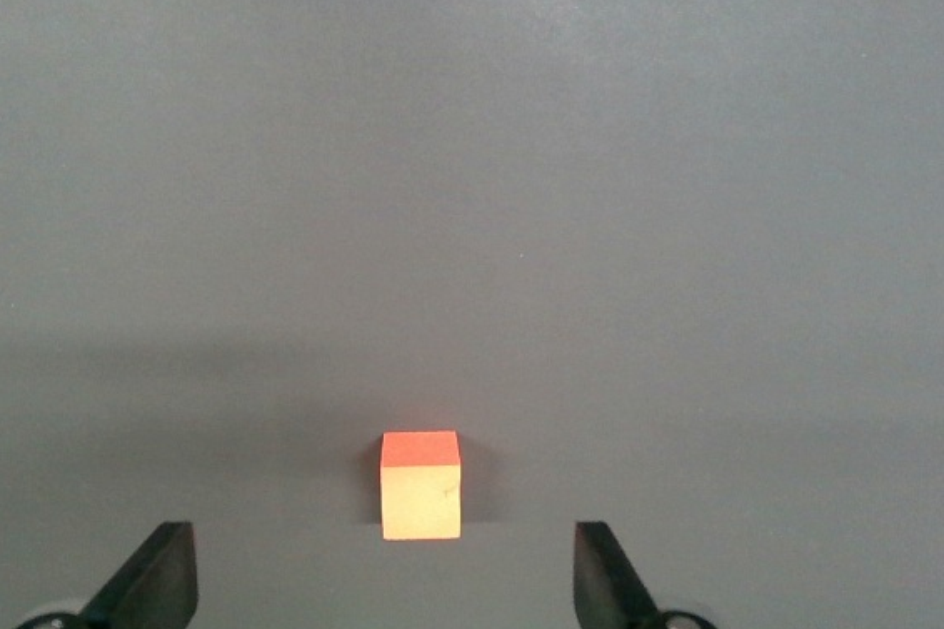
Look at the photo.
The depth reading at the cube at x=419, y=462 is 20 in.
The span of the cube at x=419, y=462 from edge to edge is 2 in.
